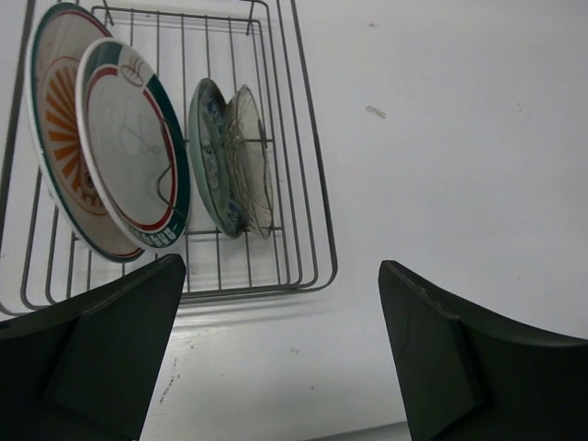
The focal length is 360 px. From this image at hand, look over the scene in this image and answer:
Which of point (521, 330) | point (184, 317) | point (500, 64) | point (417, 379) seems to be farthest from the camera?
point (500, 64)

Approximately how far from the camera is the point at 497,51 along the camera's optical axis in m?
0.606

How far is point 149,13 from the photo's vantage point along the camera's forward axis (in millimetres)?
475

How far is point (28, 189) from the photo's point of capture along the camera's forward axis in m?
0.369

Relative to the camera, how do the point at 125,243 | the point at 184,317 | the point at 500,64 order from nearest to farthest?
the point at 125,243 → the point at 184,317 → the point at 500,64

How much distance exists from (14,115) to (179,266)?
38.1 cm

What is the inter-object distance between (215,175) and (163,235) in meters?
0.077

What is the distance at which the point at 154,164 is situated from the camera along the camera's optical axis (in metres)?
0.340

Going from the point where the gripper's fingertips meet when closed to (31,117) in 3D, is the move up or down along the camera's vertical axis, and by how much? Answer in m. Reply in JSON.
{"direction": "up", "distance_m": 0.077}

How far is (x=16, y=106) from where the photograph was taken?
39.5 centimetres

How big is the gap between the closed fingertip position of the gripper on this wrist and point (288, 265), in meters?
0.256

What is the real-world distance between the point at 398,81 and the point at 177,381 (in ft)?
1.607

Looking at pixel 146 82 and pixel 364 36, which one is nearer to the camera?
pixel 146 82

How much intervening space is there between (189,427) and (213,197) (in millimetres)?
215

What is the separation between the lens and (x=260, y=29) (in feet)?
1.680

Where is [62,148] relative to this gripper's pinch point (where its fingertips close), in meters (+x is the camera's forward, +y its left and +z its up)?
(0.098, 0.154, 0.069)

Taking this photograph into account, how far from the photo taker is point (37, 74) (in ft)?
0.725

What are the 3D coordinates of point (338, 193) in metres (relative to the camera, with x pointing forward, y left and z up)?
(0.449, -0.055, 0.038)

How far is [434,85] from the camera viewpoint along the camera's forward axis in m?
0.547

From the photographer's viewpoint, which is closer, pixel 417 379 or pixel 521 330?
pixel 521 330

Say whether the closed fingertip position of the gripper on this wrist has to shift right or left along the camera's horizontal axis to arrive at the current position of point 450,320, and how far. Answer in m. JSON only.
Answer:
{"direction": "right", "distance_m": 0.042}

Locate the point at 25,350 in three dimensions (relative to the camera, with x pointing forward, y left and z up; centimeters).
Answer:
(6.3, 4.8, -2.2)

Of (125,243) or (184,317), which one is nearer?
(125,243)

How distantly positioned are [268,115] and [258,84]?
0.159 ft

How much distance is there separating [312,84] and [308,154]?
0.112m

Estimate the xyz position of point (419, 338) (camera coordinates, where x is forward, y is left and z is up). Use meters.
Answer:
(0.101, -0.035, -0.032)

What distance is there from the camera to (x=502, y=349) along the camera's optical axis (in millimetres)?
60
